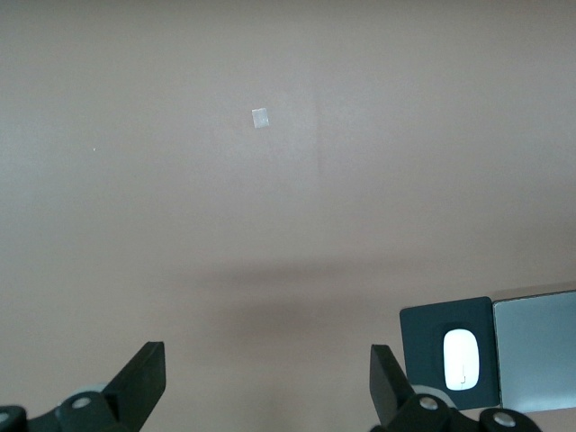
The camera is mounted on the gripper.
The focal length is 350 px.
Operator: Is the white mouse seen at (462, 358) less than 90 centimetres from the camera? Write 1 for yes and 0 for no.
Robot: 1
